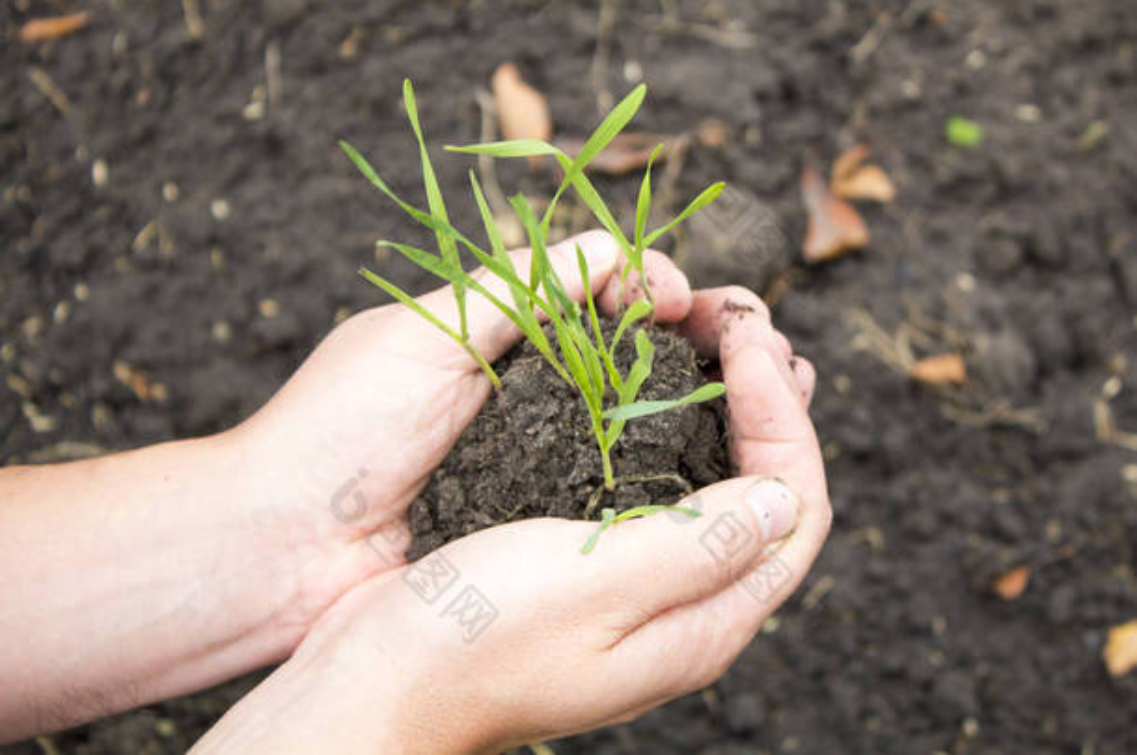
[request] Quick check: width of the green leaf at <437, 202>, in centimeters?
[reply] 0.4
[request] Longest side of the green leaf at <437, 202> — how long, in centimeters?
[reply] 6.6
